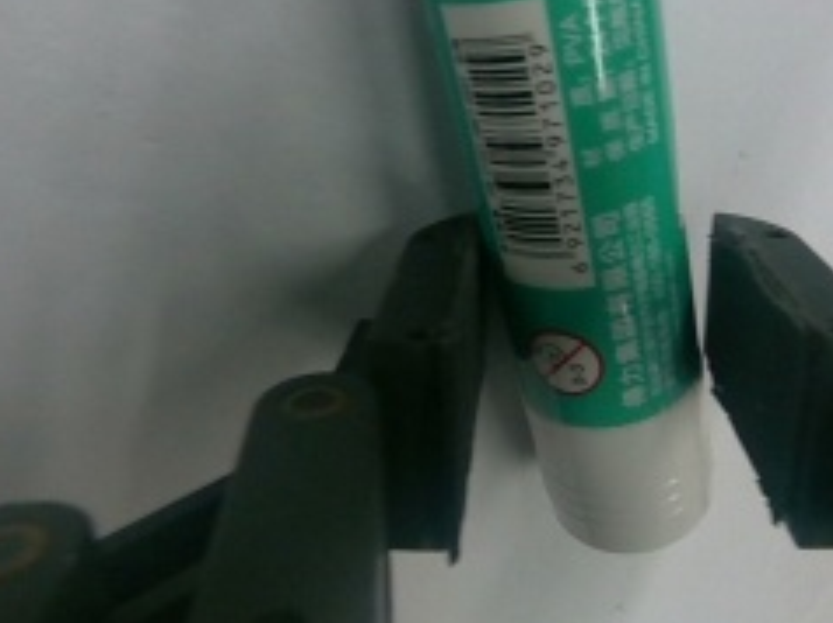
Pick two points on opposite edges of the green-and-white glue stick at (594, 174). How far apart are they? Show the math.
Real size: about 2.2 cm
Edge pixels: (473, 192), (674, 163)
Size in pixels = sqrt((674 - 473)^2 + (192 - 163)^2) = 203 px
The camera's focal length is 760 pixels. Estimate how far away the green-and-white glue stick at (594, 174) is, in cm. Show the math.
Distance from the camera = focal length * real size / size in pixels = 760 * 2.2 / 203 = 8.2 cm
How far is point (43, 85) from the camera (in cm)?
7.4
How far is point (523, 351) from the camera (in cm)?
8.5
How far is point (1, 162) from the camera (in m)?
0.07
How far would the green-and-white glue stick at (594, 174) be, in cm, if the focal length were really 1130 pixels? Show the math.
Distance from the camera = focal length * real size / size in pixels = 1130 * 2.2 / 203 = 12.2 cm
